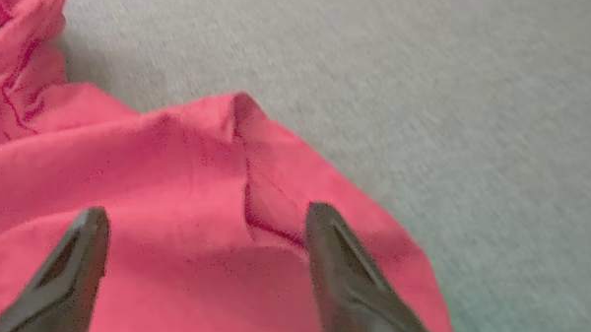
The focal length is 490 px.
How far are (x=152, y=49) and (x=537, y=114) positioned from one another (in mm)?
164

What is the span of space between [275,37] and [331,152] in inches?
3.20

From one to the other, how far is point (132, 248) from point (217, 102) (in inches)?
2.11

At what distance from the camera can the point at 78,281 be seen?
8.1 centimetres

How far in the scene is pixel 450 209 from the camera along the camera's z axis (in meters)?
0.167

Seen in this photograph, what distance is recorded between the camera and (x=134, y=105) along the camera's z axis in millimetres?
197

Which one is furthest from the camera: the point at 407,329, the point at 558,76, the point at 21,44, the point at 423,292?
the point at 558,76

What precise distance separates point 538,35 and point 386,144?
104 millimetres

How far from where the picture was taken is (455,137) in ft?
0.622

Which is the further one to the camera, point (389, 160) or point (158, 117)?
point (389, 160)

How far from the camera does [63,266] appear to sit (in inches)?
3.27

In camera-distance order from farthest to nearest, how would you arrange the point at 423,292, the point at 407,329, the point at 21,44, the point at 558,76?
the point at 558,76, the point at 21,44, the point at 423,292, the point at 407,329

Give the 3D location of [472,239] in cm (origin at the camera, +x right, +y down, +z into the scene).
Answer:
(5.2, 2.3, 15.9)

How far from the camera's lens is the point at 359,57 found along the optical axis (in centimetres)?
22.5

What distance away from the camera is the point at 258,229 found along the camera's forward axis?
13.2cm

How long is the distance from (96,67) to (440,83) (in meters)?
0.151

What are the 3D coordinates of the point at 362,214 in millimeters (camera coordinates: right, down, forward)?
(18, 13, 136)

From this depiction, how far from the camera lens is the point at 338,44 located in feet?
0.762

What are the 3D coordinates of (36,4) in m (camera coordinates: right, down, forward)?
(-0.095, -0.060, 0.168)

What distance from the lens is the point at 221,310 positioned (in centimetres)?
12.6

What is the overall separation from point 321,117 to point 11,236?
0.393ft

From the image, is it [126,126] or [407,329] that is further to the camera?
[126,126]
